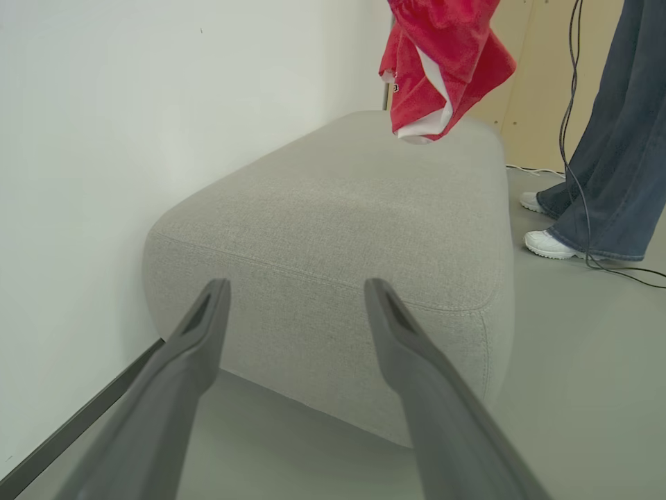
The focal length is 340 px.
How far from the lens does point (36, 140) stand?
1.282ft

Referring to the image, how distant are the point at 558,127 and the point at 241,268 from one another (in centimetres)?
203.5

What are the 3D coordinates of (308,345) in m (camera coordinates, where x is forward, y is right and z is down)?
(0.441, -0.032, 0.123)

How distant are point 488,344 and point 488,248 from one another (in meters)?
0.14

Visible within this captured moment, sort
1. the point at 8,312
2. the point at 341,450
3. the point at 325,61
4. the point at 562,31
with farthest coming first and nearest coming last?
the point at 562,31, the point at 325,61, the point at 341,450, the point at 8,312

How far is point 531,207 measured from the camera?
4.754ft

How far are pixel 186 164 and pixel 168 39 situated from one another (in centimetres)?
21.4

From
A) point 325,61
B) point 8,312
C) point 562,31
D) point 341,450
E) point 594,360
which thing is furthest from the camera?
point 562,31

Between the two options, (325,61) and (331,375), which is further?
(325,61)

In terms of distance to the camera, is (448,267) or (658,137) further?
(658,137)

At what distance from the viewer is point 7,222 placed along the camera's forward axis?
385mm

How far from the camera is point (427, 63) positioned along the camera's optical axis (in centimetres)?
31.4

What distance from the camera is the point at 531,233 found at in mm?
1154

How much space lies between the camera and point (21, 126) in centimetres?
36.9

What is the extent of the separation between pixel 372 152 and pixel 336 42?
0.59 metres

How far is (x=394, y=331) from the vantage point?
8.9 cm

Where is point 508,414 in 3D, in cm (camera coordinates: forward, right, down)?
(65.2, 32.3, 30.2)

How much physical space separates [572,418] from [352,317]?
53.1 centimetres

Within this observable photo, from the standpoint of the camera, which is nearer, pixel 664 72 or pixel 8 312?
pixel 8 312

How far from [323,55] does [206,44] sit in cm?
53.5

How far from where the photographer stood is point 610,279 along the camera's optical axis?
1.05 m

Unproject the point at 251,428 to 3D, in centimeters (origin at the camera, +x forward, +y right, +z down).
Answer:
(59.3, -14.3, 31.3)

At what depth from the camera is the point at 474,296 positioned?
1.310ft
